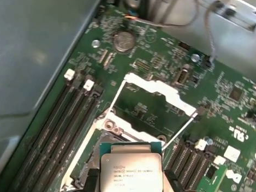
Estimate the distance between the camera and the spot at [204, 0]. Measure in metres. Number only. 0.239
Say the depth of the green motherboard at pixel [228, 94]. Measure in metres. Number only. 0.221
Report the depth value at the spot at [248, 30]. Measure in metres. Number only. 0.240
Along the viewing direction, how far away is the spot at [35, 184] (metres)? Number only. 0.209
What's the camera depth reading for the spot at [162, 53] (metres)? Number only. 0.221
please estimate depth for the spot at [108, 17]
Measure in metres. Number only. 0.221
